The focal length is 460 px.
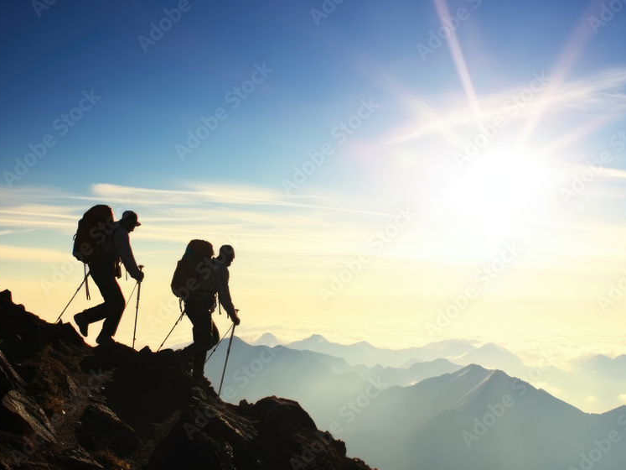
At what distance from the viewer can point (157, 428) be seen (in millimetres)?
12674

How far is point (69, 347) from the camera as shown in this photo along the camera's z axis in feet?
49.0

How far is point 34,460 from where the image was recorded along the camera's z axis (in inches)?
352

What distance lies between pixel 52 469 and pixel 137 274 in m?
5.72

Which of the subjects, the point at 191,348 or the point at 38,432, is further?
the point at 191,348

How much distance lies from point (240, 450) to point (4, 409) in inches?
258

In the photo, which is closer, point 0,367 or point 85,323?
point 0,367

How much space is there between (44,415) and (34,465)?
99.0 inches

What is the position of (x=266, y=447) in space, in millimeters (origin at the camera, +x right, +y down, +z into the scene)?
(-1507, 6795, 14671)

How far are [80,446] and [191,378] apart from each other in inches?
203

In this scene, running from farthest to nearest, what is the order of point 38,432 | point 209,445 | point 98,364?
point 98,364
point 209,445
point 38,432

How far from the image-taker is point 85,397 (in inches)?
496

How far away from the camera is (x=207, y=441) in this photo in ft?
40.7

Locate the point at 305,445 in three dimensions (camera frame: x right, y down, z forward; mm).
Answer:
(-295, 7063, 15549)

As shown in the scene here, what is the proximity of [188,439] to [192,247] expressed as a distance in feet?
19.6

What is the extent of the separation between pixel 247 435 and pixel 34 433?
6621 mm

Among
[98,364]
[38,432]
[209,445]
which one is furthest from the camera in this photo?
[98,364]

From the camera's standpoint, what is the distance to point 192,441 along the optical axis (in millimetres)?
12212

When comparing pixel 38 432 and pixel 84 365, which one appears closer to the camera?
pixel 38 432

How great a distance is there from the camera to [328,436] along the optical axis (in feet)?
58.4

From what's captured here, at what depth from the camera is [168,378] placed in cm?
1455

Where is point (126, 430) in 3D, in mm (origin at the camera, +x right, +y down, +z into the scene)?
(-4998, 5225, 11907)

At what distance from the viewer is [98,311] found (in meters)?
13.8
